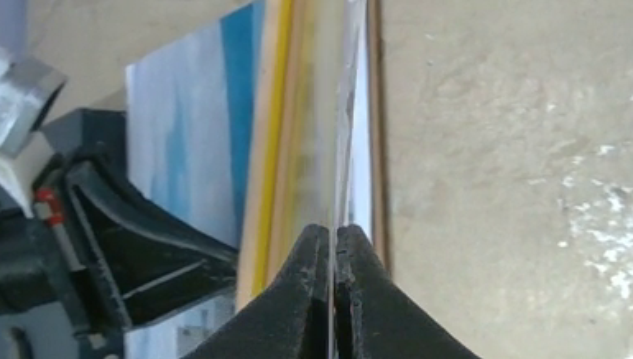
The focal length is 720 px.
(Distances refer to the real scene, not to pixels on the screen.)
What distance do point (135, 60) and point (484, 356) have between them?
0.41 m

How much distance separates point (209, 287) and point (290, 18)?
0.526 feet

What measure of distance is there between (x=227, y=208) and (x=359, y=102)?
0.14 m

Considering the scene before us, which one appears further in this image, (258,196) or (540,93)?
(258,196)

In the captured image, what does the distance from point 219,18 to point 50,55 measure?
0.37m

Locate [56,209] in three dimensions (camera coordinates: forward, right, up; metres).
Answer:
(0.366, -0.131, -0.015)

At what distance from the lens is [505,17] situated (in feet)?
1.00

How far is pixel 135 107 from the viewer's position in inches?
23.17

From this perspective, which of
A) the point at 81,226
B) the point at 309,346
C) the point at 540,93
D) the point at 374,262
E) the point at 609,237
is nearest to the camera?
the point at 309,346

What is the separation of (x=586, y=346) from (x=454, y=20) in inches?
6.08

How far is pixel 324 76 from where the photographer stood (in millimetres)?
401

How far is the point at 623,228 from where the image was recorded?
0.849 ft

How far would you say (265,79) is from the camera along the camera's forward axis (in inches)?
15.98

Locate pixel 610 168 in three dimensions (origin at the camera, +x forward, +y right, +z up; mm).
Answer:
(264, 110, 4)

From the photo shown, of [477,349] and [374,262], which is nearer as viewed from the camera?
[374,262]

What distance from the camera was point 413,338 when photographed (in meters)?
0.09

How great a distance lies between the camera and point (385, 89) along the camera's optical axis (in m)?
0.36

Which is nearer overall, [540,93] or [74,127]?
[540,93]

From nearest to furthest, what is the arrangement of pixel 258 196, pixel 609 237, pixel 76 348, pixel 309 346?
pixel 309 346 < pixel 609 237 < pixel 258 196 < pixel 76 348

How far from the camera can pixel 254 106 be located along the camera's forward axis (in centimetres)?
45.1

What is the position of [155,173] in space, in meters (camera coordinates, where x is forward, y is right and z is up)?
(0.556, -0.124, 0.005)

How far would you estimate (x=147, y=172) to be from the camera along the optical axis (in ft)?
1.86

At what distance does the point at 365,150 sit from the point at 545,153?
10.5 cm
